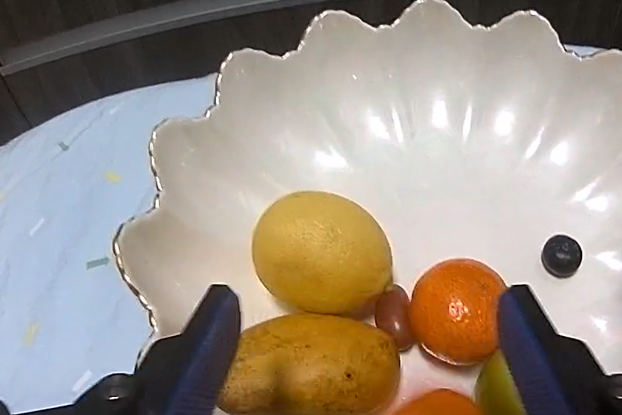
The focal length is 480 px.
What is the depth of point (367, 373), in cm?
16.7
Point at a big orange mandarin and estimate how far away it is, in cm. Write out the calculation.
Pixel: (454, 299)
Edges: (448, 361), (462, 258)
Size in pixels = sqrt((462 - 448)**2 + (361 - 258)**2) = 104 px
Real size ~ 4.3 cm
Distance = focal length * real size / size in pixels = 480 * 4.3 / 104 = 19.8 cm
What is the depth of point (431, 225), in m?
0.25
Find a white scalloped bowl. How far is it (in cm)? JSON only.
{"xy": [480, 143], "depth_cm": 28.4}
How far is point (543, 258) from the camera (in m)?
0.23
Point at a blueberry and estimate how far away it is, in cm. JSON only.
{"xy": [562, 253], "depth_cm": 22.4}
